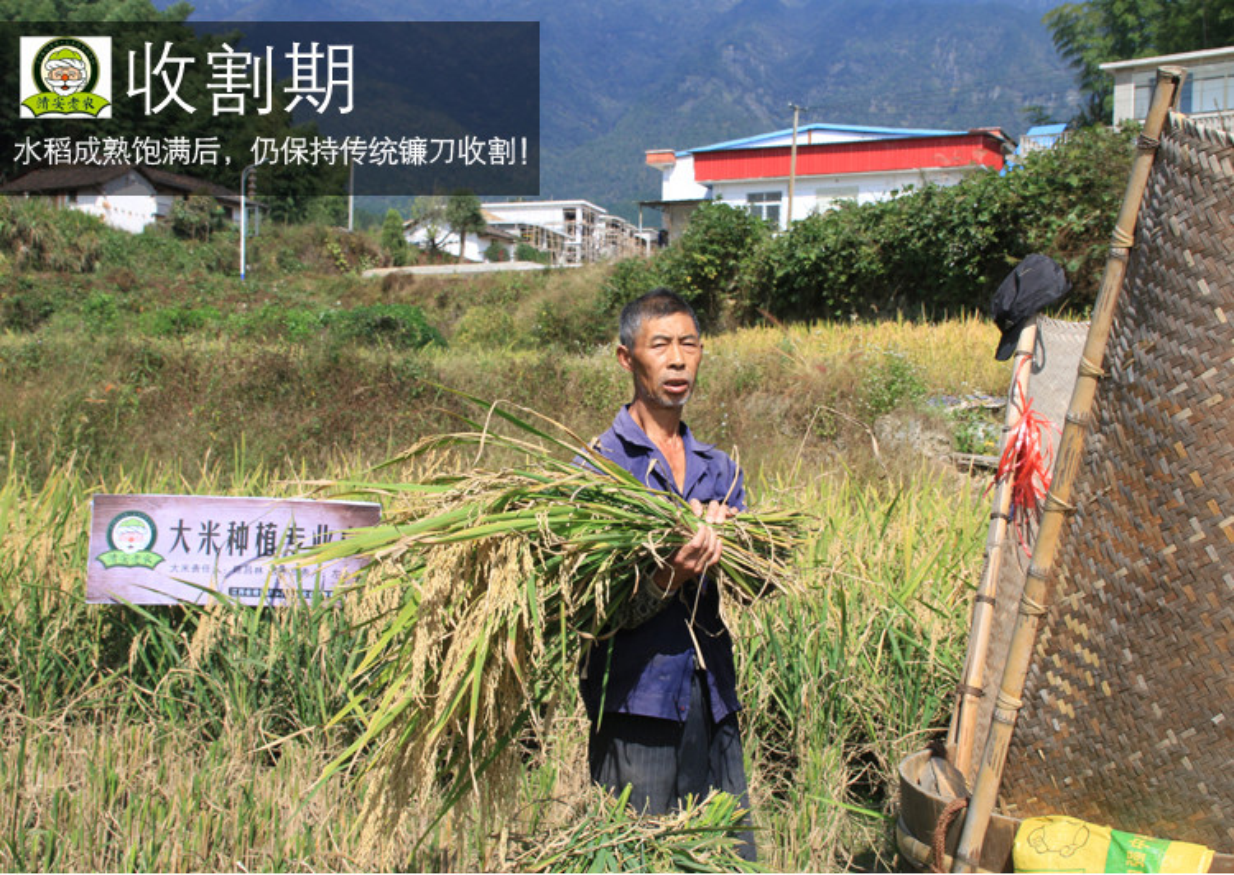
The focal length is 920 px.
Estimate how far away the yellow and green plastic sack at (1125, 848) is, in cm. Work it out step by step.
Opposite edges: (1012, 848), (1214, 852)
Physical size ≈ 35.1 cm
Size in pixels = √((1214 − 1012)² + (852 − 848)²) = 202 px
Distance from the camera = focal length × physical size / size in pixels = 920 × 35.1 / 202 = 159.9 cm
